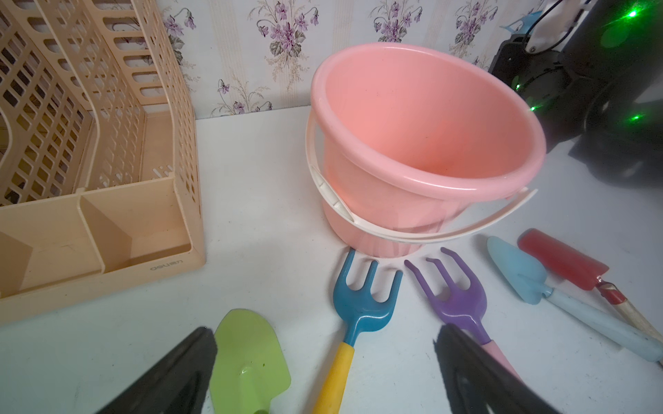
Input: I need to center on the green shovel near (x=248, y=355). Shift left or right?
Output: Left.
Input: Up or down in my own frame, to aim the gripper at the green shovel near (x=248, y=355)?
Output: Down.
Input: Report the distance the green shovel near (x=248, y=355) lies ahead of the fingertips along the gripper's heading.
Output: 0.085 m.
